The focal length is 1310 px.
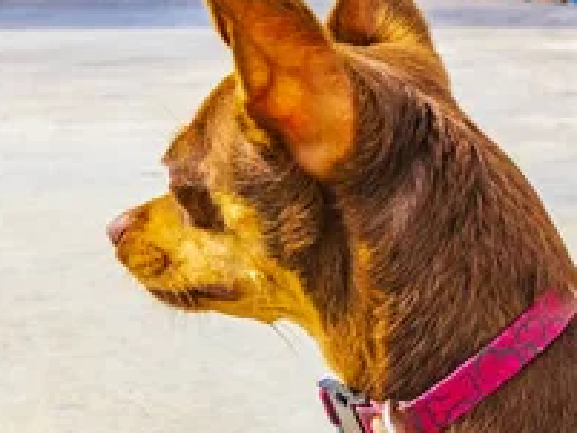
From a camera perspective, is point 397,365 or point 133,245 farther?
point 133,245

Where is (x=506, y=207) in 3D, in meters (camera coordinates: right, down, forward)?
(0.23, -0.01, 1.41)

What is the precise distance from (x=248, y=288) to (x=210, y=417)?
44.1 inches

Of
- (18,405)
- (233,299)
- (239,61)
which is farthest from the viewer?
(18,405)

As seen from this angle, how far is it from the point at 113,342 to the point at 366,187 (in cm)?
177

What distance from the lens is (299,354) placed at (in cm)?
303

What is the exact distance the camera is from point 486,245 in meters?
1.39

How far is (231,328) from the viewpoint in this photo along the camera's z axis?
3232 mm

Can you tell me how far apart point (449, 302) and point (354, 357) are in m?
0.14

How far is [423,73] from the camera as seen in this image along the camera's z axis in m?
1.57

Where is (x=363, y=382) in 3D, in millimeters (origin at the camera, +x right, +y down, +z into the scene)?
(81, 183, 1467)

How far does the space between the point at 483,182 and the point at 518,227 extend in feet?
0.20

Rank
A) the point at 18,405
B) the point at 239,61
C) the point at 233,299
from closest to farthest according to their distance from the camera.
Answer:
the point at 239,61 < the point at 233,299 < the point at 18,405

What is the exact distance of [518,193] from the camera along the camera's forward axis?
1.43m

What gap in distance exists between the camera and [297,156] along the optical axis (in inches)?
54.7

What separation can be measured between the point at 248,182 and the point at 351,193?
0.13 meters

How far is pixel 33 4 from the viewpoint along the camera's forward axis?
16.1 m

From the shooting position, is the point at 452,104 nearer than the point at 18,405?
Yes

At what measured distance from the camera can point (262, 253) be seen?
148 centimetres

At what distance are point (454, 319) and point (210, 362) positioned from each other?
163 cm

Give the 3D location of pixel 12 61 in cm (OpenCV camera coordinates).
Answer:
(-190, -107, 891)

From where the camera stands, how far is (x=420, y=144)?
1.39 meters

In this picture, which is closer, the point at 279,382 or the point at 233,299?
the point at 233,299
